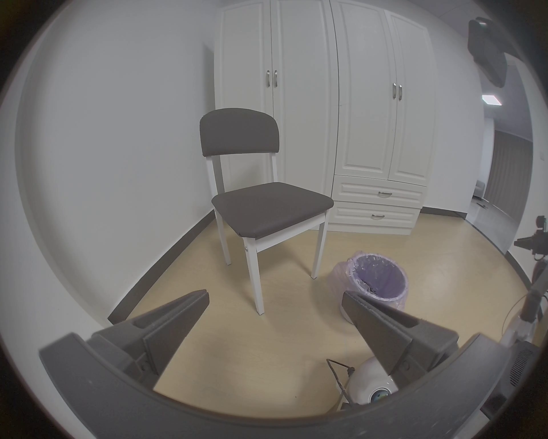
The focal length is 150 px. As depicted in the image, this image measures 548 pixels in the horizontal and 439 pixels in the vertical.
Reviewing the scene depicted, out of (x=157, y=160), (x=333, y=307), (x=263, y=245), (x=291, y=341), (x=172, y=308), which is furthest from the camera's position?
(x=157, y=160)

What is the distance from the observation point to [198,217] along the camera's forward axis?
1.116 meters

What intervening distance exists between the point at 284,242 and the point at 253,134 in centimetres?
70.8

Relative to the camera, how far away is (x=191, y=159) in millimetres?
963

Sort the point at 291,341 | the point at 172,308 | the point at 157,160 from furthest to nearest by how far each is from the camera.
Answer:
the point at 157,160 > the point at 291,341 > the point at 172,308

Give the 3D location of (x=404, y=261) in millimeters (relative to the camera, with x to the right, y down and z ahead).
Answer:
(872, 279, 767)

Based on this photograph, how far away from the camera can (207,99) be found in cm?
99.0

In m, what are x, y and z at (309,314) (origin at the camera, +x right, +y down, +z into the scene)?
(0.154, 0.406, 0.565)

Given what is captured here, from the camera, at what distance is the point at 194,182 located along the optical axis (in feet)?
3.391

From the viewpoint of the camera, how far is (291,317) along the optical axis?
1.821ft

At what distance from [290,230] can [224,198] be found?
0.292m

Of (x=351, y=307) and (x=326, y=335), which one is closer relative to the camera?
(x=351, y=307)

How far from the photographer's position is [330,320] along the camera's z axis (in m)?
0.528

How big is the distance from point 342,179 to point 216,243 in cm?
98.1

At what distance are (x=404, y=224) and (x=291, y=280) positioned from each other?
105.6 cm

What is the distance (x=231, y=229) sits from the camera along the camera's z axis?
1.188 metres

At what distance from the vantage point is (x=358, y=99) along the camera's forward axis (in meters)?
0.660

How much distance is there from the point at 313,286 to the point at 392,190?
86.3 cm

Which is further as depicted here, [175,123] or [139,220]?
[175,123]

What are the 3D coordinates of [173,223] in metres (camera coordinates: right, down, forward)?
(-0.653, 0.023, 0.850)

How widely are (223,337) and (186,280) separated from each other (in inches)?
15.69

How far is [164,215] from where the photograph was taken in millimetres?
774

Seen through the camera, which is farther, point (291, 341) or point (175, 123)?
point (175, 123)
